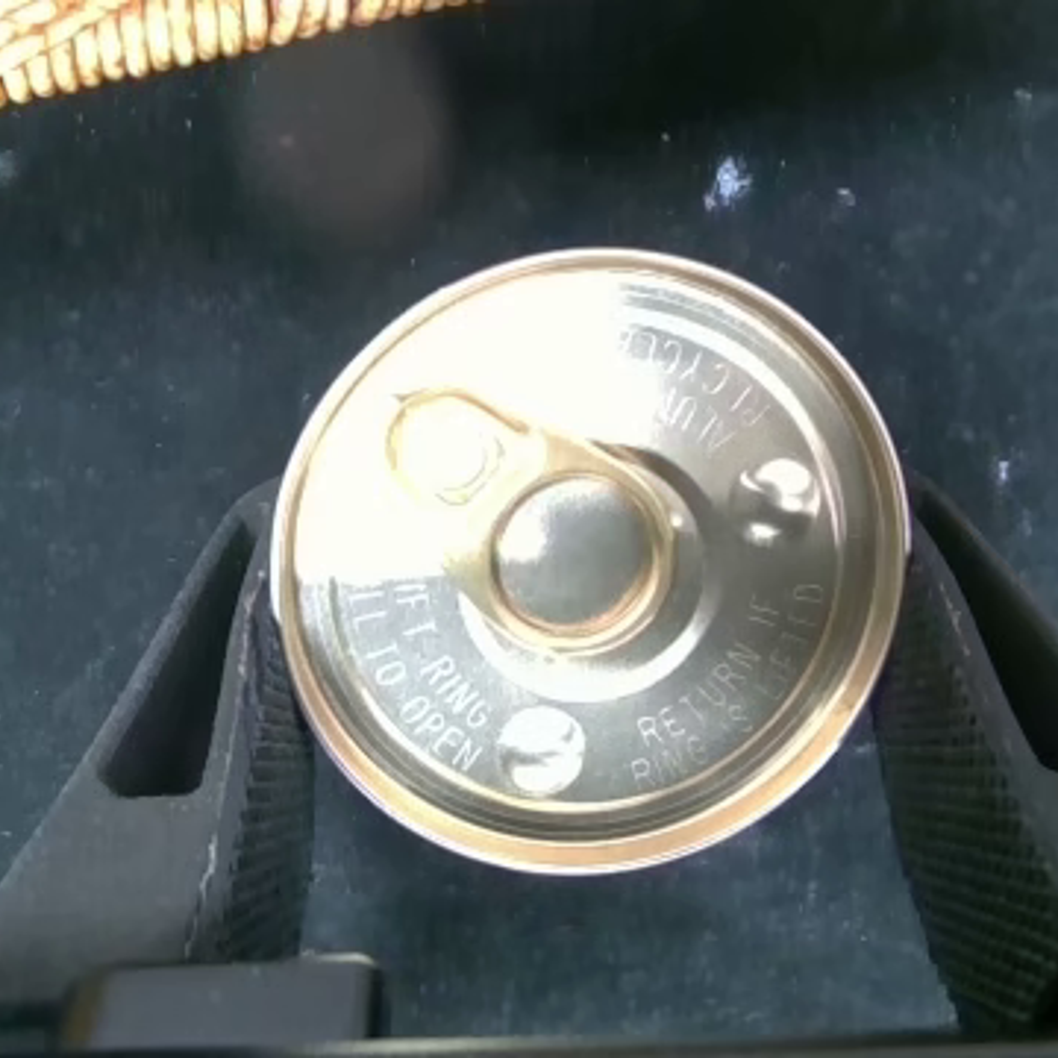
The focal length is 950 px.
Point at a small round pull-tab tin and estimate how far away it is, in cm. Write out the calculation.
Pixel: (589, 518)
Opposite edges: (274, 561), (903, 561)
Size in the image = 903 - 274 = 629 px
True size ≈ 6.7 cm
Distance from the camera = focal length × true size / size in the image = 950 × 6.7 / 629 = 10.1 cm
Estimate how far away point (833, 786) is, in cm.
14.4
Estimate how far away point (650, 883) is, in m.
0.145
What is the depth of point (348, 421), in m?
0.098
